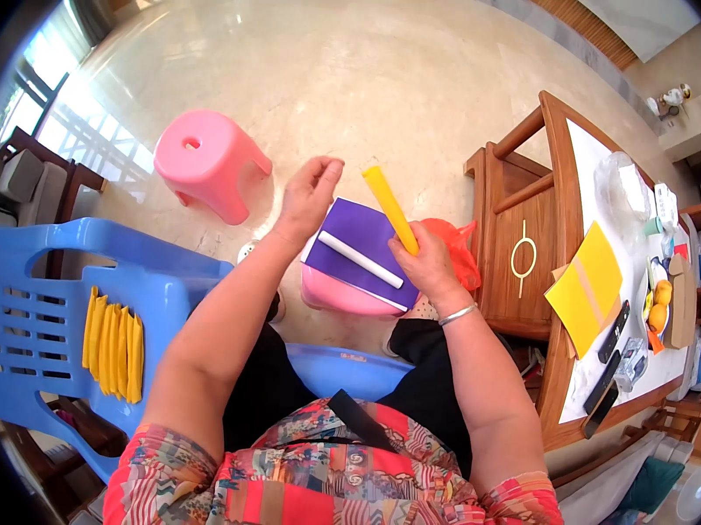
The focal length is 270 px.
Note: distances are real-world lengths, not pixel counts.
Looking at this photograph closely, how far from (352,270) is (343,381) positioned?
23.6 centimetres

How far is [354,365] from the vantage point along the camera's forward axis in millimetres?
521

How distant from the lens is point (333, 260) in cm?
59.2

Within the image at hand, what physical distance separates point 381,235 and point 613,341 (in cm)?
61.1

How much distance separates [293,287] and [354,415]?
62.2 centimetres

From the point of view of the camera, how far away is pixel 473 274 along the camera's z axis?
710 mm

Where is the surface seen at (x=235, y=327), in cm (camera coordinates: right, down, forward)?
(-13.8, 7.6, 29.5)

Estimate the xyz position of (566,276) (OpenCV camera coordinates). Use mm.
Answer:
(388, 24, 370)

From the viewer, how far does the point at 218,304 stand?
0.954ft

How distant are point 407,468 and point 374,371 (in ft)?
1.012

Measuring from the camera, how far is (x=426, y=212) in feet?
3.126

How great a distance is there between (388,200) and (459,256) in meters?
0.499

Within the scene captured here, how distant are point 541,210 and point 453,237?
0.339 m

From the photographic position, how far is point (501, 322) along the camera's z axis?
59.9cm

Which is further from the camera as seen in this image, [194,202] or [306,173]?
[194,202]

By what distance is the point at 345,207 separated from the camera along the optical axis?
2.023 feet

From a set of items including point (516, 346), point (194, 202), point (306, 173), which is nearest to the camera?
point (306, 173)

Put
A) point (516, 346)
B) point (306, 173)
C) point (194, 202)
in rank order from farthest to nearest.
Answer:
point (194, 202) > point (516, 346) > point (306, 173)

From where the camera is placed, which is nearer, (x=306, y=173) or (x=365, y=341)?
(x=306, y=173)

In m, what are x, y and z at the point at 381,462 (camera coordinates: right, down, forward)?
(0.027, 0.208, 0.223)

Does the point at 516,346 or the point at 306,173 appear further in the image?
the point at 516,346

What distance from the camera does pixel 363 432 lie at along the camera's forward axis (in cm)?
30.0

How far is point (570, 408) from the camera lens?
0.355 meters
